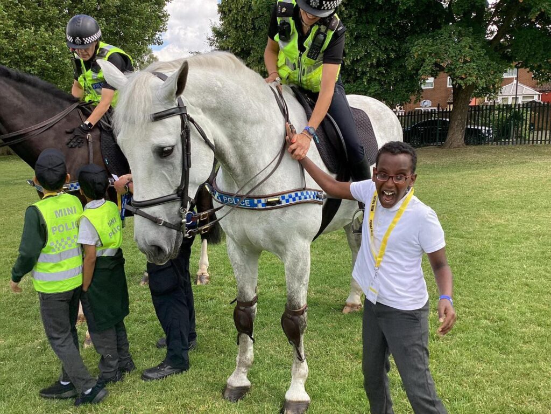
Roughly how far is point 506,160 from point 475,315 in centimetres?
1371

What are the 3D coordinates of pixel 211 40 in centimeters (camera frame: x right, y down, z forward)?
(-473, -1226, 2952)

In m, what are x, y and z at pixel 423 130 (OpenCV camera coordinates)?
(7.95, -4.11, 21.50)

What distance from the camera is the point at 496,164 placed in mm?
14992

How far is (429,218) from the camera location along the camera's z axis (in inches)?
80.7

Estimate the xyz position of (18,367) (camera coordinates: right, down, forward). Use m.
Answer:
(-2.31, 1.44, 3.60)

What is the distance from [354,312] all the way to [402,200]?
2.72 meters

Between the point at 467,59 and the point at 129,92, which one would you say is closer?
the point at 129,92

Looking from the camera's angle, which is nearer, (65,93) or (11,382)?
(11,382)

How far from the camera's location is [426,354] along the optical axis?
212cm

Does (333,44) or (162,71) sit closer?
(162,71)

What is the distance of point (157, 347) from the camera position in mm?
3971

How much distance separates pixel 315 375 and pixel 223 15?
912 inches

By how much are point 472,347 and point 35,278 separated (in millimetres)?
3652

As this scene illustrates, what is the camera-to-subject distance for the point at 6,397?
3170 mm

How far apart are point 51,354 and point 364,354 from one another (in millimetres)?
3088

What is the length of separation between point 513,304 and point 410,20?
16.2m

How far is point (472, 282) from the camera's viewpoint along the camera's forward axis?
16.6 ft

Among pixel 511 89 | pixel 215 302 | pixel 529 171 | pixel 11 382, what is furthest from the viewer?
pixel 511 89

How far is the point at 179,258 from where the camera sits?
3549 millimetres

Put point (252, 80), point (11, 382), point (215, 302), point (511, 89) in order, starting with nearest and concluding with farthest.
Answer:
point (252, 80) → point (11, 382) → point (215, 302) → point (511, 89)

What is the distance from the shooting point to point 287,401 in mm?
2955

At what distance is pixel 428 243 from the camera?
2.04 m
